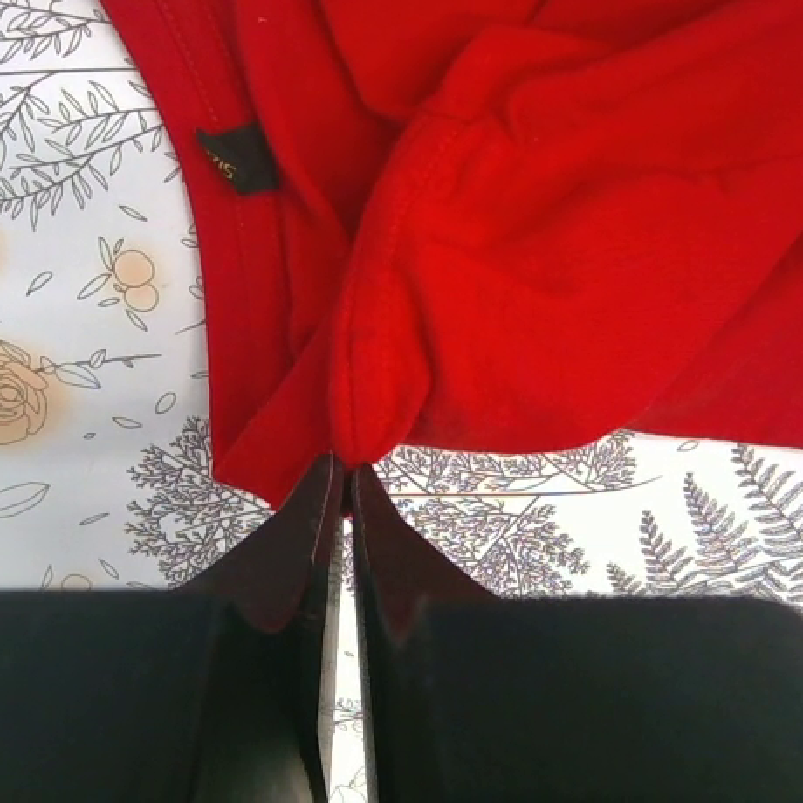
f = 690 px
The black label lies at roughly 16 centimeters from the camera.
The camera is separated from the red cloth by 16 centimeters.
